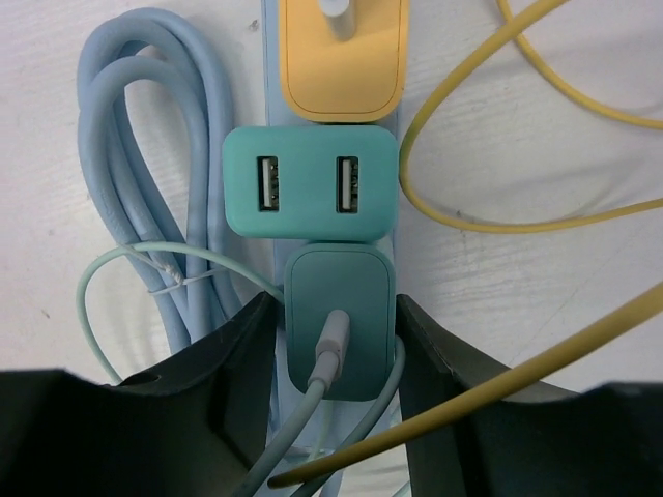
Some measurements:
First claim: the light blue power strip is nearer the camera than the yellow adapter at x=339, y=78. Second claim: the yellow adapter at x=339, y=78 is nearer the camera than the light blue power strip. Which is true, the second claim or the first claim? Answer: The second claim
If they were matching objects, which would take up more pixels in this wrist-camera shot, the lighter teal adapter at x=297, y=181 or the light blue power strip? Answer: The lighter teal adapter
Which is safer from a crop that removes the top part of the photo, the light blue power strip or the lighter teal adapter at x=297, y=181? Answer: The light blue power strip
